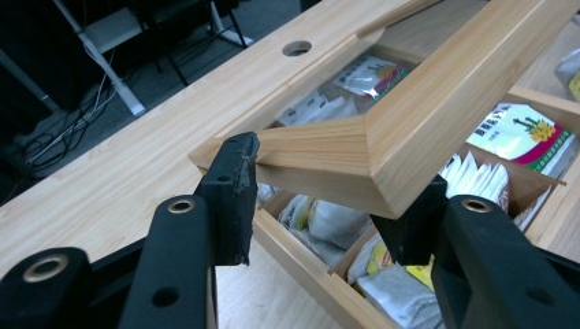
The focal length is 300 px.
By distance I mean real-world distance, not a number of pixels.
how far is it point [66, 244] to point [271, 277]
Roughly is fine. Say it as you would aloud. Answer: Twenty-four centimetres
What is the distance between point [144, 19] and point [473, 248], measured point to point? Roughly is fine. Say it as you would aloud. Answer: One hundred seventy-five centimetres
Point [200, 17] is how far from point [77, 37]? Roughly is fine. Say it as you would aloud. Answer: Eighty-two centimetres
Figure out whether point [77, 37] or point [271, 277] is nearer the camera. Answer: Point [271, 277]
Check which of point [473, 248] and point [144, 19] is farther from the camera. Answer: Point [144, 19]
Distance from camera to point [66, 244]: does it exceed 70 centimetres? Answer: No
